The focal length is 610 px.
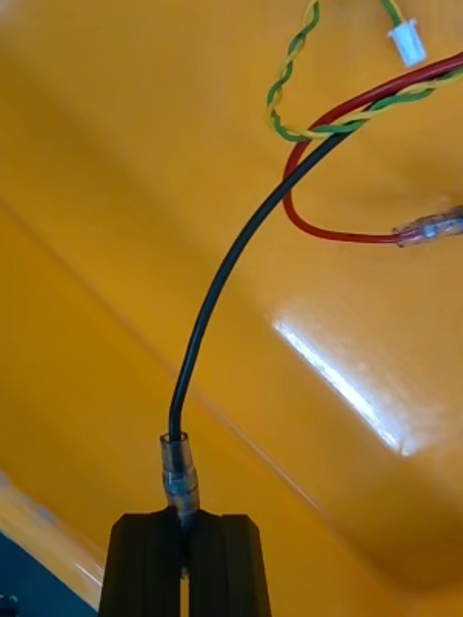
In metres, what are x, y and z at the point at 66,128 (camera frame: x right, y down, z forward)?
(-0.044, -0.048, 0.155)

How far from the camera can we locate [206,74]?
13.9 cm

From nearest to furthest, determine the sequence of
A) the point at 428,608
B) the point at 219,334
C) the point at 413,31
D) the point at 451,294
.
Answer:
1. the point at 413,31
2. the point at 451,294
3. the point at 219,334
4. the point at 428,608

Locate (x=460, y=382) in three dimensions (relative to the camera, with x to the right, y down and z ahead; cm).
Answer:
(6.3, 2.0, 17.5)

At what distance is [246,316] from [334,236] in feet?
0.121

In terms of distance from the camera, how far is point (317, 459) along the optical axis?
206 mm

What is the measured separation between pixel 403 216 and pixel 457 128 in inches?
0.96

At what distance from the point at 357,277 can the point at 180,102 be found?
0.065 m

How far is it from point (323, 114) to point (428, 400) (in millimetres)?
90

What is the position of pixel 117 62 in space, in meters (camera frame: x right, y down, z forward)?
(-0.028, -0.060, 0.141)

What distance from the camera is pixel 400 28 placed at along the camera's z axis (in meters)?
0.123

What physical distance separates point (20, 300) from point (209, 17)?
9.0cm

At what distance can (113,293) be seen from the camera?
184 mm

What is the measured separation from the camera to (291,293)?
170 mm

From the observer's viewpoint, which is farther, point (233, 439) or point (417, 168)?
point (233, 439)

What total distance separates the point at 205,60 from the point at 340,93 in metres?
0.032

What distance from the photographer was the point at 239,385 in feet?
0.637

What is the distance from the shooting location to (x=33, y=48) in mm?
144

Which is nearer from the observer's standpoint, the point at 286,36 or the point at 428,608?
the point at 286,36

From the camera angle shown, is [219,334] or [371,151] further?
[219,334]

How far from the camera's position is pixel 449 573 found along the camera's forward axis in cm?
22.3

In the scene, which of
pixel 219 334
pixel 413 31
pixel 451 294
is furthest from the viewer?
pixel 219 334

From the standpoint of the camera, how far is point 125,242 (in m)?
0.172
